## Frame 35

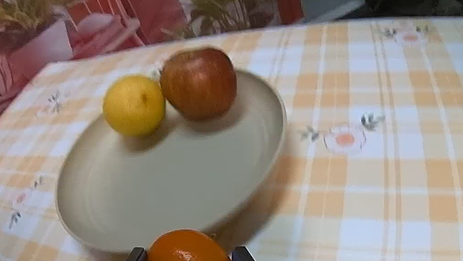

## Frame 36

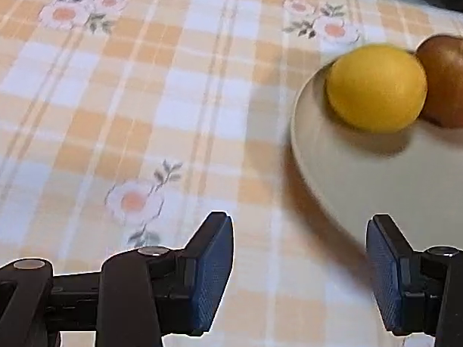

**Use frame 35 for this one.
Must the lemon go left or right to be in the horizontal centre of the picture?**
right

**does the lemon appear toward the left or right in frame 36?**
right

